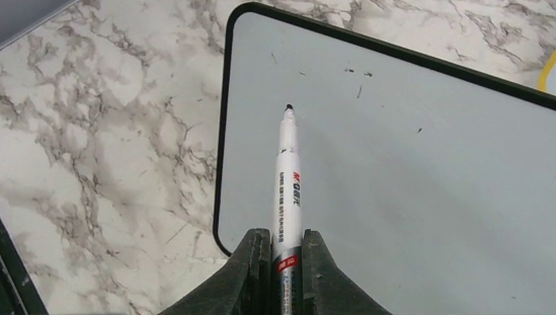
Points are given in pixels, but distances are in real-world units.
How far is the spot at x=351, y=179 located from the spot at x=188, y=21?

Around 0.385 meters, point to point.

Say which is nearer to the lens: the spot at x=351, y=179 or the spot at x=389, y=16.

The spot at x=351, y=179, I think.

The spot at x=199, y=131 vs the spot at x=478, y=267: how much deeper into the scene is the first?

The gap is 0.223 meters.

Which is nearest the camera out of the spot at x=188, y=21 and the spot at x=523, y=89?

The spot at x=523, y=89 is nearer.

